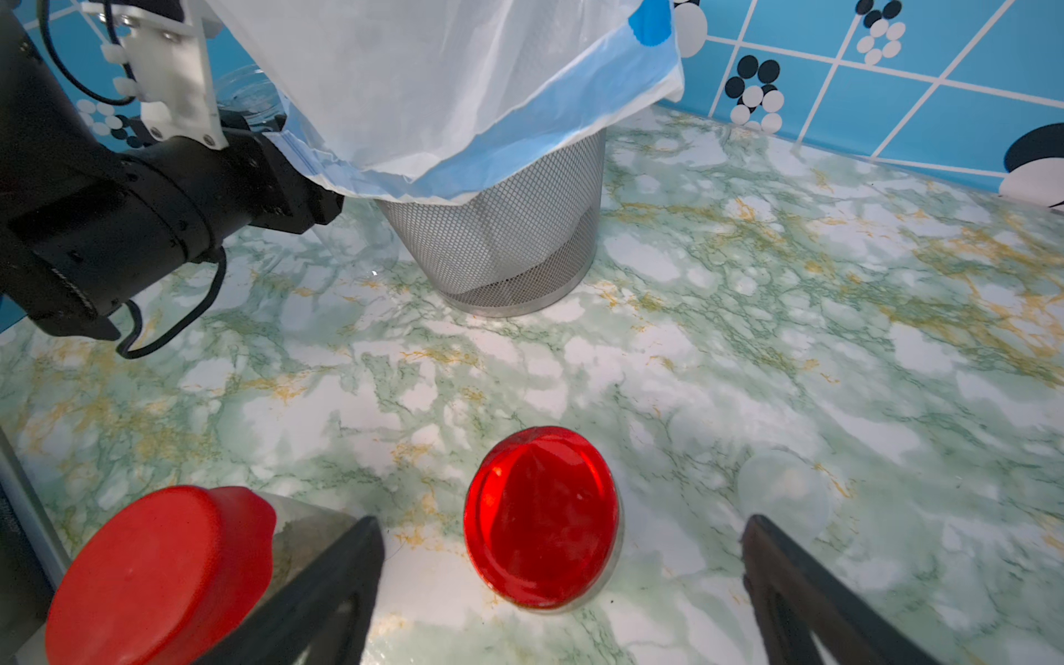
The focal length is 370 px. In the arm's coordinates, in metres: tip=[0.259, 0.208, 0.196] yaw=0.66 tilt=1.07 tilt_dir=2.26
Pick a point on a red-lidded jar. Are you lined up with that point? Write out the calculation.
Red-lidded jar: at (545, 520)
Where the gripper would land, going straight down: (562, 557)
Offset right in the picture ~ -0.006 m
Offset up in the picture ~ 0.011 m
Picture right, in the arm's axes = (cos(yaw), sin(yaw)) = (cos(0.66), sin(0.66)) = (0.790, 0.613)
Picture up, in the arm's axes = (-sin(yaw), cos(yaw)) = (-0.613, 0.790)
Move = offset right * picture right + offset up * picture up = -0.006 * (0.790, 0.613) + 0.011 * (-0.613, 0.790) = (-0.011, 0.005) m
Goal = tip + move = (0.259, 0.208) + (-0.011, 0.005) = (0.248, 0.213) m
Distance to move = sqrt((-0.011)**2 + 0.005**2) = 0.012 m
Lined up (within 0.02 m)? 0.012 < 0.02, so yes
